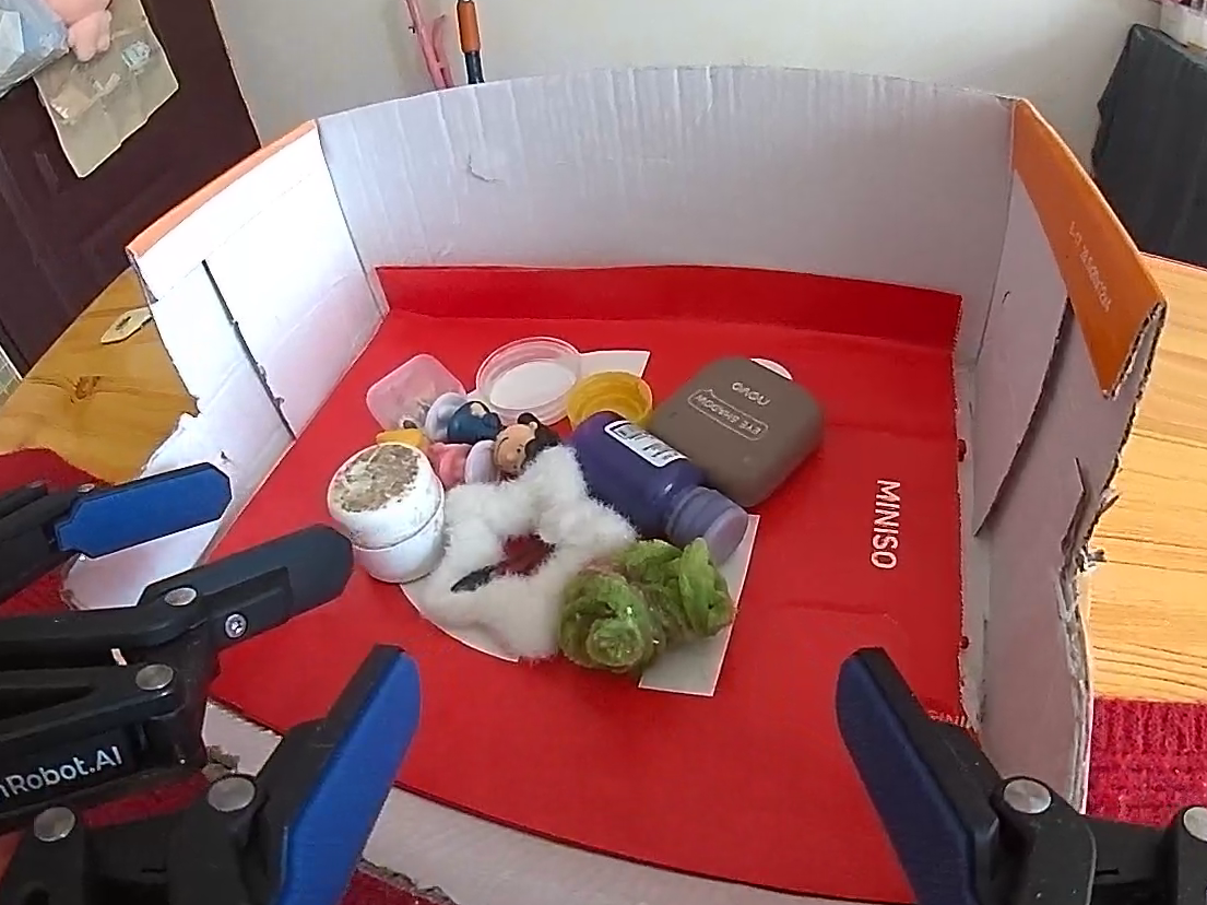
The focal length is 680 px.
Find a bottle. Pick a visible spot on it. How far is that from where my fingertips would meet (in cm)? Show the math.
Where the fingertips would meet: pixel (628, 667), depth: about 12.9 cm
Bottle: pixel (638, 475), depth: about 19.2 cm
Ahead = object depth - fingertip depth = 19.2 - 12.9 = 6.3 cm
Right of the fingertips: about 0.3 cm
Down from the fingertips: about -3.8 cm
Total distance = sqrt(ahead^2 + right^2 + down^2) = sqrt(6.3^2 + 0.3^2 + (-3.8)^2) = 7.4 cm
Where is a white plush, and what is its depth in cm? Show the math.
Location: (547, 505)
Opposite edges: (463, 627), (578, 465)
Span in pixels = sqrt((578 - 463)^2 + (627 - 465)^2) = 199 px
Actual span: about 5.9 cm
Distance from the camera = focal length * actual span / span in pixels = 680 * 5.9 / 199 = 20.2 cm
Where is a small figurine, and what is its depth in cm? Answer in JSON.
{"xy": [522, 441], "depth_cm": 21.8}
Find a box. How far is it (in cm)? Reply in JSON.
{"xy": [911, 244], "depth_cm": 21.5}
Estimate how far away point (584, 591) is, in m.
0.167
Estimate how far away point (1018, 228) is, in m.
0.177
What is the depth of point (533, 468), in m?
0.206
